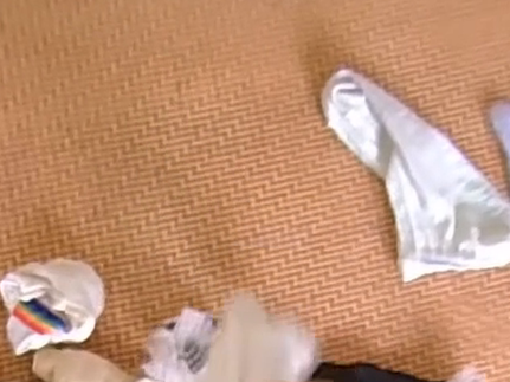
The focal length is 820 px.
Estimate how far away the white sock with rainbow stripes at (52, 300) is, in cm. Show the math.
Edge pixels: (5, 308), (105, 287)
True size ≈ 6.7 cm
Size in pixels = √((105 − 5)² + (308 − 287)²) = 102 px
Distance = focal length × true size / size in pixels = 820 × 6.7 / 102 = 53.9 cm
